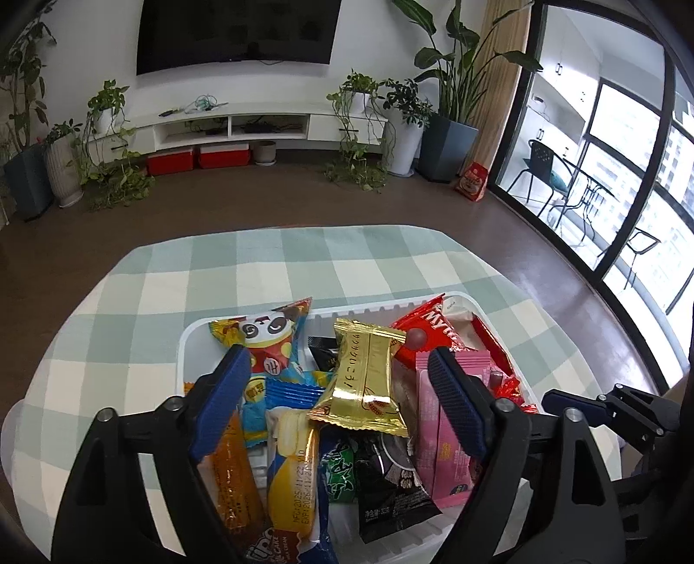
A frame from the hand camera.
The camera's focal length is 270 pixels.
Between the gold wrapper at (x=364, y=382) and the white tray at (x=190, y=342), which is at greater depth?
The white tray.

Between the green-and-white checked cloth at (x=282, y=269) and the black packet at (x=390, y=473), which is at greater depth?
The green-and-white checked cloth.

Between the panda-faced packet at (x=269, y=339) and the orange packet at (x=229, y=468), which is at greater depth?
The panda-faced packet.

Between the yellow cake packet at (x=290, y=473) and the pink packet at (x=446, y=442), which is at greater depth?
The pink packet.

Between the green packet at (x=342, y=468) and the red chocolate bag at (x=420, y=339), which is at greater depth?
The red chocolate bag.

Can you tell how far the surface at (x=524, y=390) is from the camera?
18.3 centimetres.

